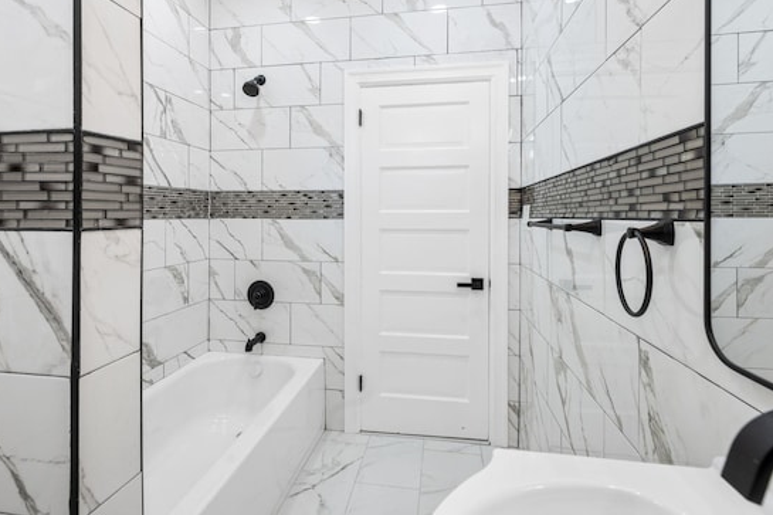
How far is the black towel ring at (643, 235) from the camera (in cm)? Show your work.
Edge pixels: (670, 218), (631, 317)
Real span ~ 20.9 cm
Span in pixels = sqrt((670 - 631)**2 + (317 - 218)**2) = 106 px
Focal length ~ 420 px
Distance from the camera = focal length * real span / span in pixels = 420 * 20.9 / 106 = 82.8 cm
